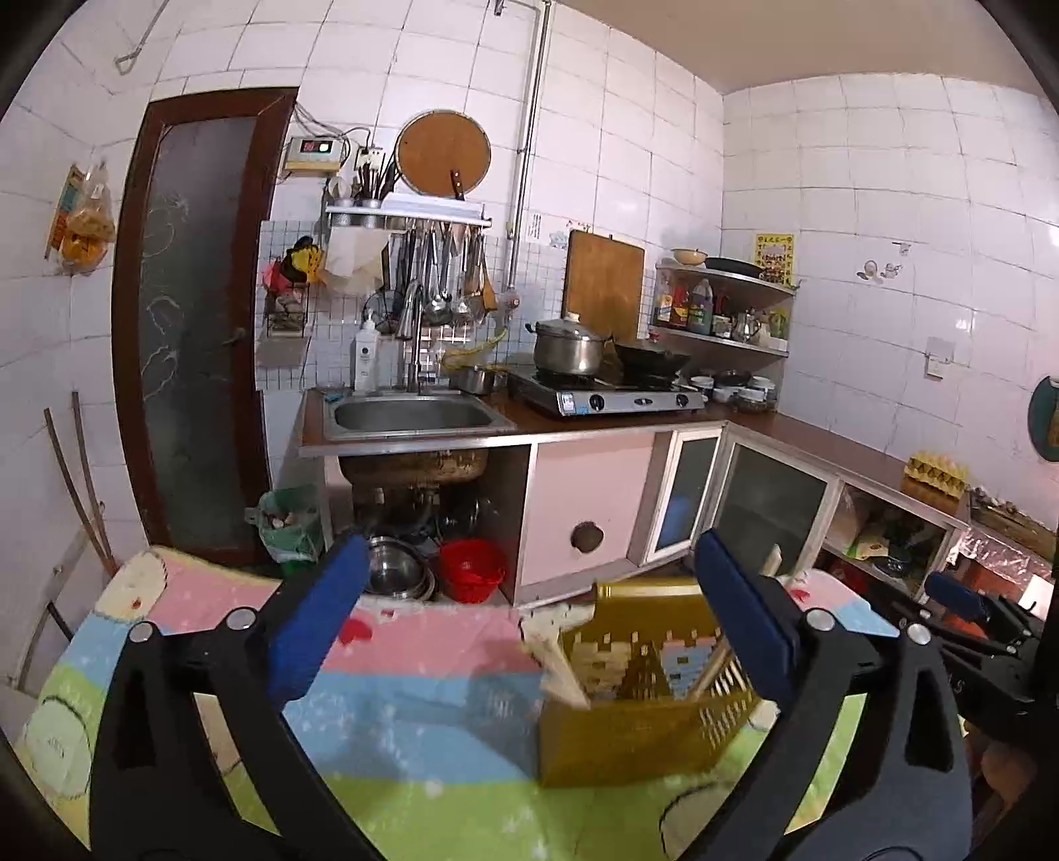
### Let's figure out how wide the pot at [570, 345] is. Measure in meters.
0.230 m.

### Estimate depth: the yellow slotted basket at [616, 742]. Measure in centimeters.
20.8 cm.

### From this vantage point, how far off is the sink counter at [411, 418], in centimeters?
115.4 cm.

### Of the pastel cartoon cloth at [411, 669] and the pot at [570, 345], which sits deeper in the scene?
The pot.

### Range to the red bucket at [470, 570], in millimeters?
1282 mm.

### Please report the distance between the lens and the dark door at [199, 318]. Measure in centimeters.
105.7 cm.

